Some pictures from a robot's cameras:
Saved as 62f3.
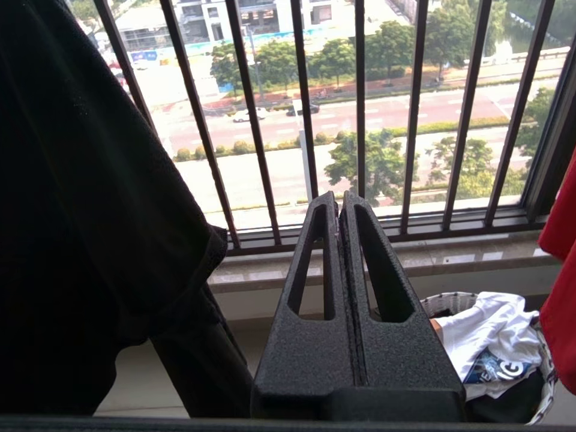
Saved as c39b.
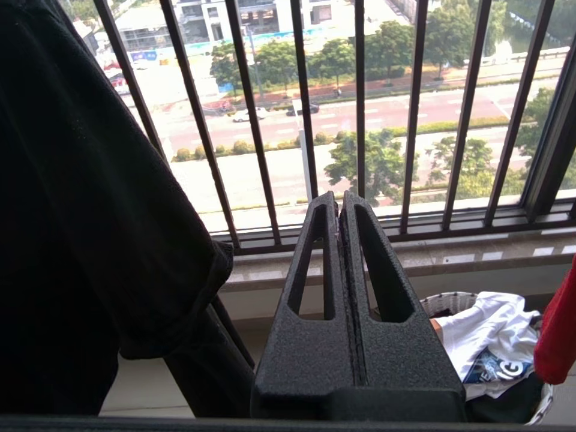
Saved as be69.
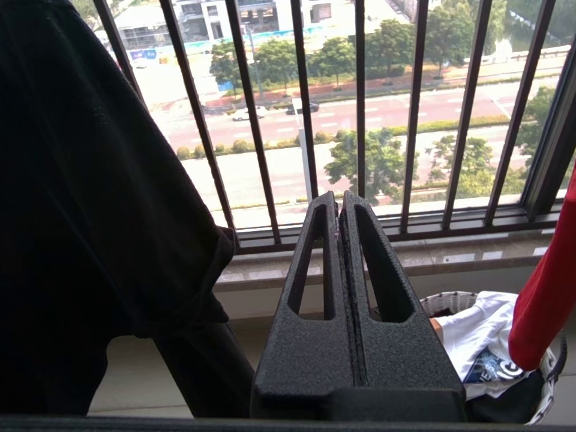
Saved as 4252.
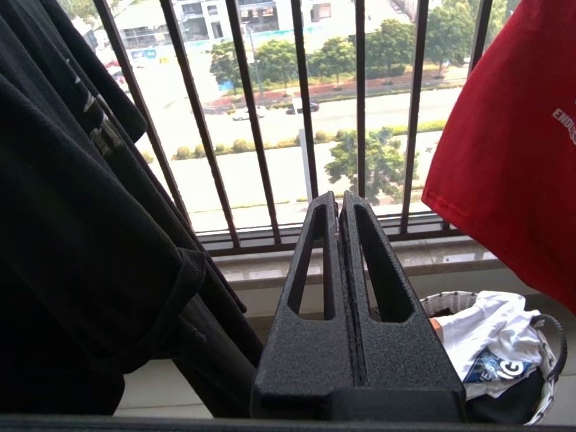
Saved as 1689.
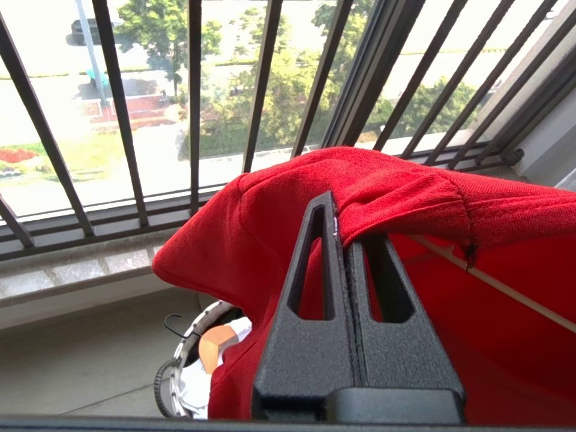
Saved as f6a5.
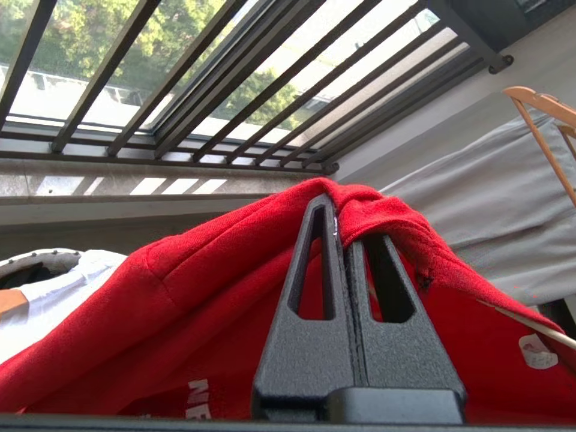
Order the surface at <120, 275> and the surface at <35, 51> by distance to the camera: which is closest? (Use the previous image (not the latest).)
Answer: the surface at <35, 51>
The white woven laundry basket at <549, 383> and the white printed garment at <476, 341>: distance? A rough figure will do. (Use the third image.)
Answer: 16 centimetres
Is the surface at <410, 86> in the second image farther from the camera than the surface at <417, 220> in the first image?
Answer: no
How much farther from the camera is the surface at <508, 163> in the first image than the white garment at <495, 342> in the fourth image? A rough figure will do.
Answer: 17 centimetres
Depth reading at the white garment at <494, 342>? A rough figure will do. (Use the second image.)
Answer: 88 centimetres
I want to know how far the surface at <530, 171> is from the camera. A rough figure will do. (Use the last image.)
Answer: 78 centimetres
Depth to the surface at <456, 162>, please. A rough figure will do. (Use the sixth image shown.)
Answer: 89 centimetres
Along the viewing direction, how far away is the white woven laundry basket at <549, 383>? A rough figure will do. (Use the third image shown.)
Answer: 80 centimetres
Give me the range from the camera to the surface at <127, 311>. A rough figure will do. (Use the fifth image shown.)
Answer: 125 centimetres
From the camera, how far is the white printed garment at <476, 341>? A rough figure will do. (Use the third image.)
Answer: 89 centimetres
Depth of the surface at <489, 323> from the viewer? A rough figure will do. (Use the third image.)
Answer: 91 centimetres
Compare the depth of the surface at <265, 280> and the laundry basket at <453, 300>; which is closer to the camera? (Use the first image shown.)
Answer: the laundry basket at <453, 300>
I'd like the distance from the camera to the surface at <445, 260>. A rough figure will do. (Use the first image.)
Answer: 116 centimetres
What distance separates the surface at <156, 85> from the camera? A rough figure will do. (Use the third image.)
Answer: 96 centimetres
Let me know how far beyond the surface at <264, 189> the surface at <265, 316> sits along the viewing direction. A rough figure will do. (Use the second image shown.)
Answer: 25 centimetres
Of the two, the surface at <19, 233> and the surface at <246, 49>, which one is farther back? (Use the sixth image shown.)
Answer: the surface at <19, 233>
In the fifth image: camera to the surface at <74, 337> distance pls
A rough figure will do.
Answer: 119 centimetres
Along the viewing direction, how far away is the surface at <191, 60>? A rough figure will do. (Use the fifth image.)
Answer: 70 centimetres
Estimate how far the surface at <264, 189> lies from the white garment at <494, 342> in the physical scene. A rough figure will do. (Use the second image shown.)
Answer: 71 centimetres
